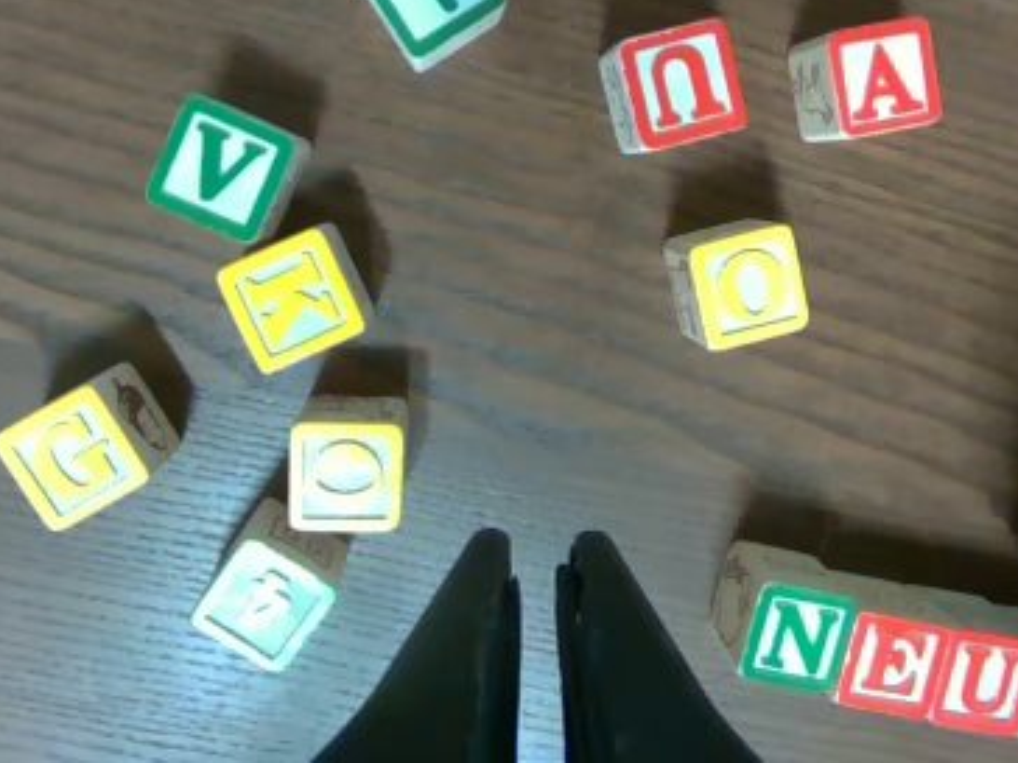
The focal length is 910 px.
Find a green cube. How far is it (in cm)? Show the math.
Position in the image: (230, 163)
Edges: (168, 144), (285, 197)
Size in pixels = √((285 − 168)² + (197 − 144)²) = 128 px
Actual size ≈ 3.2 cm
Distance from the camera = focal length × actual size / size in pixels = 910 × 3.2 / 128 = 22.8 cm
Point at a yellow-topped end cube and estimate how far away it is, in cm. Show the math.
Position in the image: (734, 261)
Edges: (674, 299), (802, 270)
Size in pixels = √((802 − 674)² + (299 − 270)²) = 131 px
Actual size ≈ 3.6 cm
Distance from the camera = focal length × actual size / size in pixels = 910 × 3.6 / 131 = 25.0 cm
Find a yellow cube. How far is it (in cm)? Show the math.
Position in the image: (292, 289)
Edges: (236, 326), (355, 271)
Size in pixels = √((355 − 236)² + (326 − 271)²) = 131 px
Actual size ≈ 3.4 cm
Distance from the camera = focal length × actual size / size in pixels = 910 × 3.4 / 131 = 23.6 cm
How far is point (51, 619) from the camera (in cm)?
26.8
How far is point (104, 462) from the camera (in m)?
0.23
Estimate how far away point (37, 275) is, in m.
0.26
